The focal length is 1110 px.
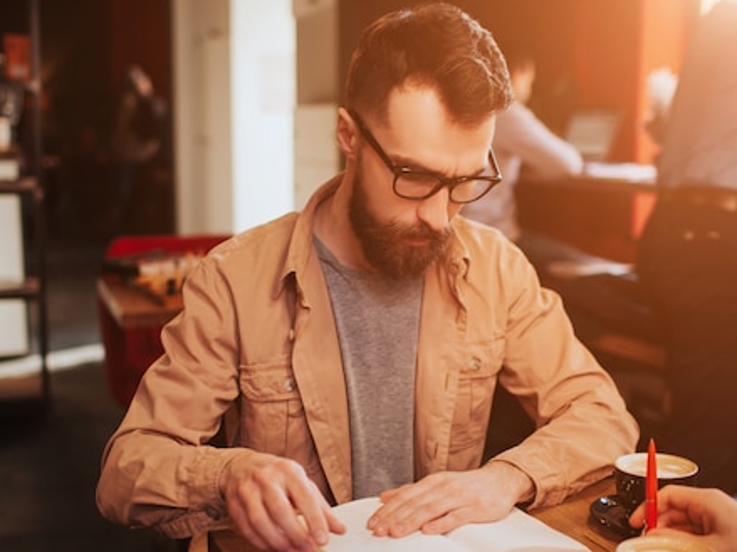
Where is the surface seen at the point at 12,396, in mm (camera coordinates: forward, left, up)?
(5166, 1670, -567)

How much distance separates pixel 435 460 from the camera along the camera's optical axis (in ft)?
5.80

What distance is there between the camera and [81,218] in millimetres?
13085

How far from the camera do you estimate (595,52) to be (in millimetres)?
5411

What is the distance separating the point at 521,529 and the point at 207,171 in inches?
327

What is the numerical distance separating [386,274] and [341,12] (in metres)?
3.46

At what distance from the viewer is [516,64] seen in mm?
4447

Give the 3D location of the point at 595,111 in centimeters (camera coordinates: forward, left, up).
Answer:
(514, -105, 76)

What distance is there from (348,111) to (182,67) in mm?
8571

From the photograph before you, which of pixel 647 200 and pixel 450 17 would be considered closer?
pixel 450 17

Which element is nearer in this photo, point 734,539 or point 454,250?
point 734,539

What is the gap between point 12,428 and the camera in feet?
16.3

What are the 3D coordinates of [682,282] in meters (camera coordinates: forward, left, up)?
(2.99, -0.85, -0.02)

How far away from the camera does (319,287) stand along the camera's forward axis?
1745 millimetres

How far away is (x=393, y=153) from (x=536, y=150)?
8.94ft

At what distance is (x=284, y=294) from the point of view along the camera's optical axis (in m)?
1.72

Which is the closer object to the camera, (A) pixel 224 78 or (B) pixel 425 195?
(B) pixel 425 195

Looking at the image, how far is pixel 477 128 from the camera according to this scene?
1670 mm

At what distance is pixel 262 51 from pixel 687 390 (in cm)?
599

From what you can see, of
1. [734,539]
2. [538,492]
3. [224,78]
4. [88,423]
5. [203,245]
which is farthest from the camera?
[224,78]

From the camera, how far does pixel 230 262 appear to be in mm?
1722

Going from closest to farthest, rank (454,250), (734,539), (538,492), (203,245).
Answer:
1. (734,539)
2. (538,492)
3. (454,250)
4. (203,245)

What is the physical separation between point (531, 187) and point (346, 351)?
4017 millimetres
